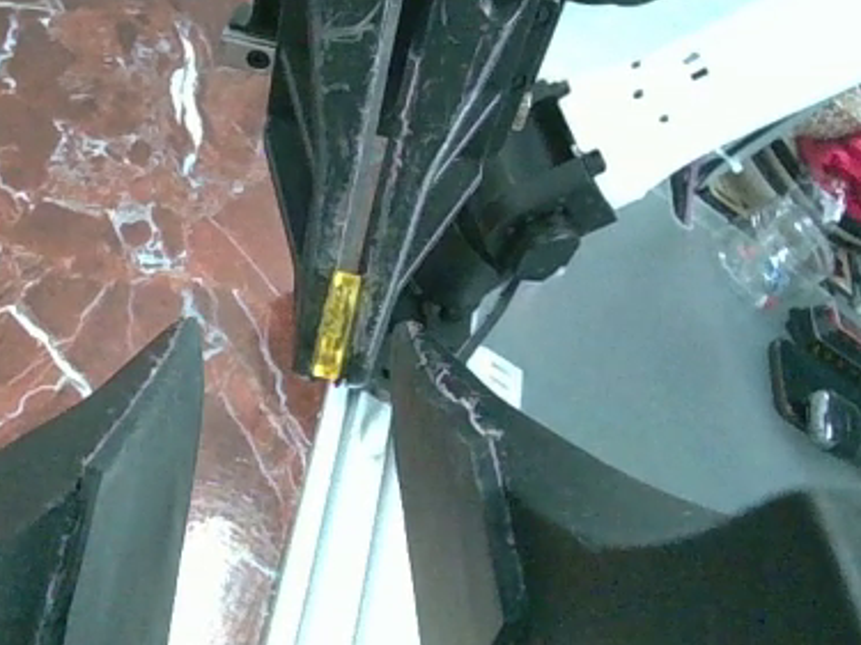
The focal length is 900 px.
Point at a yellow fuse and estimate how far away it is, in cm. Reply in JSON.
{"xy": [338, 308], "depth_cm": 16.6}
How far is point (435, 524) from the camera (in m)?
0.105
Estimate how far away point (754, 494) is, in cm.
62.9
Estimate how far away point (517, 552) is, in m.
0.067
